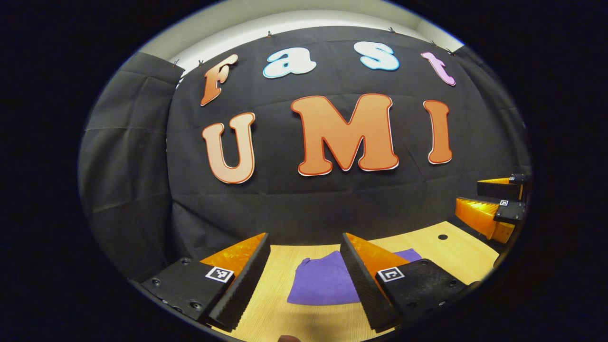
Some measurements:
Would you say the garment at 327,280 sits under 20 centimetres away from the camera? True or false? false
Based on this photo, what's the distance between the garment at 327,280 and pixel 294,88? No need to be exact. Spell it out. seventy-eight centimetres
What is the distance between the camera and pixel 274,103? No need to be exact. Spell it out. fifty-two centimetres
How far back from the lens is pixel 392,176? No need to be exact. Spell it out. forty-eight centimetres
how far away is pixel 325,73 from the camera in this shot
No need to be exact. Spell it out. forty-six centimetres
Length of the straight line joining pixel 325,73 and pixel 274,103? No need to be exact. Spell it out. twenty-four centimetres
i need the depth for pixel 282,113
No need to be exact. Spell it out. fifty-two centimetres
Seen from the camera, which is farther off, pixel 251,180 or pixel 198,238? pixel 198,238
